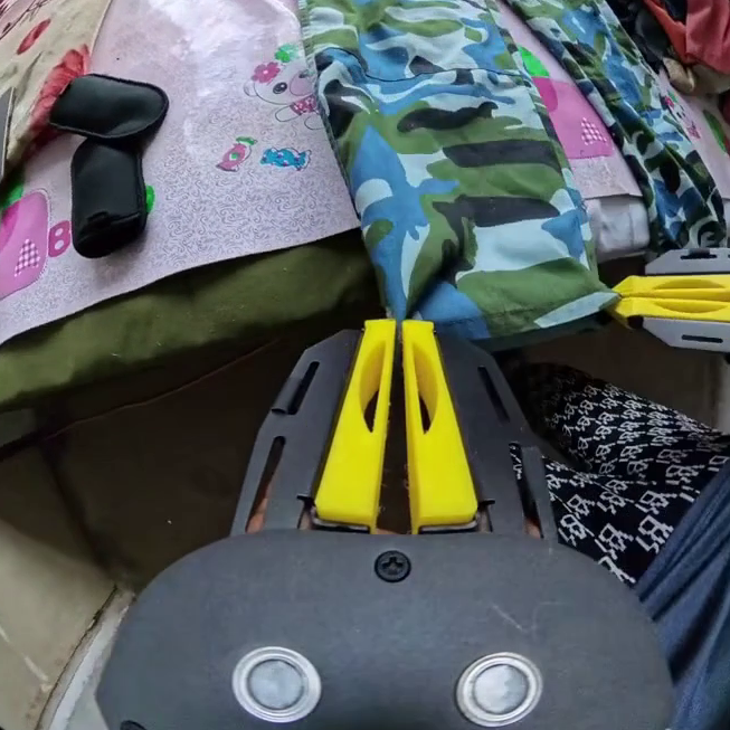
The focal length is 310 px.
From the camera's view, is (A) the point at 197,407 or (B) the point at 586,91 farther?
(A) the point at 197,407

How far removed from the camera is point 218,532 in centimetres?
108.3

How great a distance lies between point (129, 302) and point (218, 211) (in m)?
0.126

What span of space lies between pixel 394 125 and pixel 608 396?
53.0 cm

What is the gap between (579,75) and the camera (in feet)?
0.786

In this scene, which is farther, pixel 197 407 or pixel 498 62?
pixel 197 407

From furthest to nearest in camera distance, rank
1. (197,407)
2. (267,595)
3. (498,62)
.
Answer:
(197,407) > (498,62) > (267,595)

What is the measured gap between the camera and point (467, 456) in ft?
0.245

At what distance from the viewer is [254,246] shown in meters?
0.255

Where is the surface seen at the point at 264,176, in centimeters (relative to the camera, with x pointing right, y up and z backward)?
(-9.7, 17.3, -25.0)

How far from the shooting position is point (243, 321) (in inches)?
10.61

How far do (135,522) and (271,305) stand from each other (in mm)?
1421

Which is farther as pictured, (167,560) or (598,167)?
(167,560)

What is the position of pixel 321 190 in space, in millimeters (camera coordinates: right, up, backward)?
(-42, 157, -255)

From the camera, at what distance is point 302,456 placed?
0.076 meters

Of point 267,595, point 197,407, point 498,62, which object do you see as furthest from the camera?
point 197,407

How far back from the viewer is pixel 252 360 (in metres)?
1.054

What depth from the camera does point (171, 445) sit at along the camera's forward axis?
1.056m

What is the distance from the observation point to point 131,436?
104.3 centimetres

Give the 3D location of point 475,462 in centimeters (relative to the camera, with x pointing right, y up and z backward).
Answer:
(2.7, -2.5, -7.3)

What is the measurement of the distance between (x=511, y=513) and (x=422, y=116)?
0.314 m

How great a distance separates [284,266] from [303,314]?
4.6 cm

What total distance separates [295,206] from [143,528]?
1478 mm
